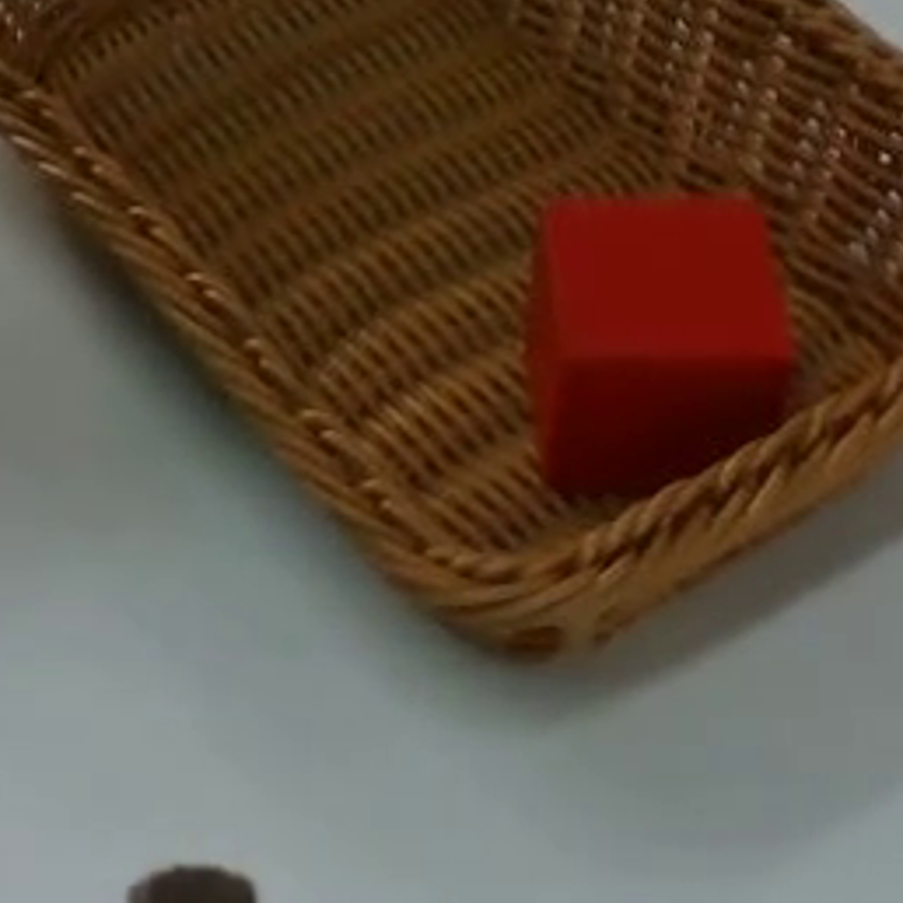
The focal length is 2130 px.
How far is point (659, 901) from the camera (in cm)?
43.5
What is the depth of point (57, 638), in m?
0.482
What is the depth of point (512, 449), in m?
0.500
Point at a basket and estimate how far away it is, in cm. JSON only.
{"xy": [309, 5], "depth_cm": 61.5}
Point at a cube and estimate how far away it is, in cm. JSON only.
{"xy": [659, 295], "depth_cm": 46.1}
